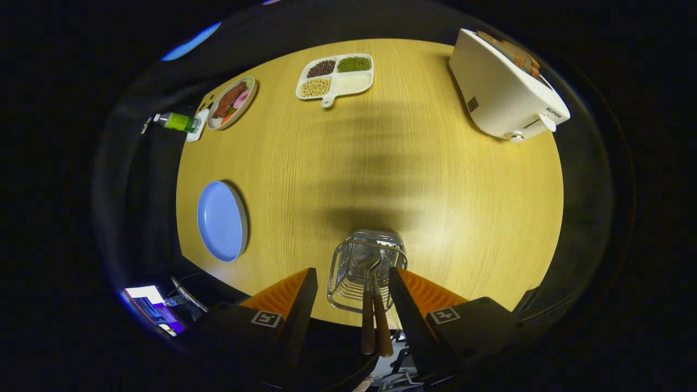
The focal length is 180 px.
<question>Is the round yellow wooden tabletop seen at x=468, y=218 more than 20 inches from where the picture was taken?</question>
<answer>no</answer>
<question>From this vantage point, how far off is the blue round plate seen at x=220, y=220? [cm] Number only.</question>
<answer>34.4</answer>
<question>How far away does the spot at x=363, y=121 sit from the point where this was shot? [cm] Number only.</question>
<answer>26.3</answer>
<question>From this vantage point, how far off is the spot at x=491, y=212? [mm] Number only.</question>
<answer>214</answer>
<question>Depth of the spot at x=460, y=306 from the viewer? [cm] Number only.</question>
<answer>6.4</answer>
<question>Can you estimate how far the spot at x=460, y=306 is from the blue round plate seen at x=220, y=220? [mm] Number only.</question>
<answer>469</answer>
